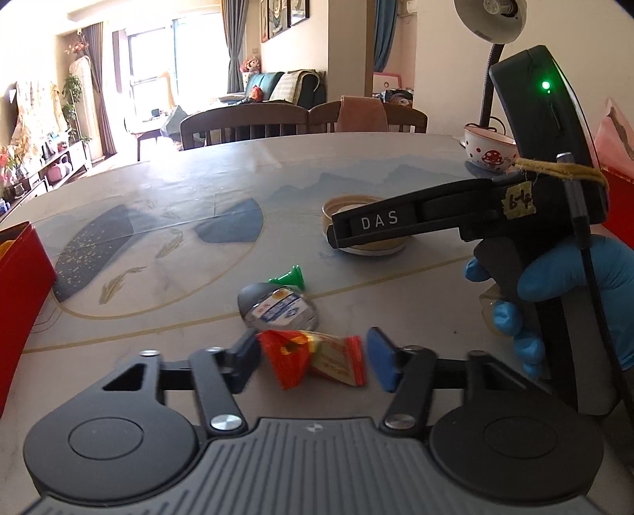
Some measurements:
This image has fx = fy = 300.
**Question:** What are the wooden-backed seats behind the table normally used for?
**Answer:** They are normally used for sitting on at the table.

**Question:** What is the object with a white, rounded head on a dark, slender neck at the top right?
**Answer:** It is a desk lamp.

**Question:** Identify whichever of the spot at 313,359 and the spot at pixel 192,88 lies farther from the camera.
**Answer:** the spot at pixel 192,88

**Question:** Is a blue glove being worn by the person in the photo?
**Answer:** Yes, it is.

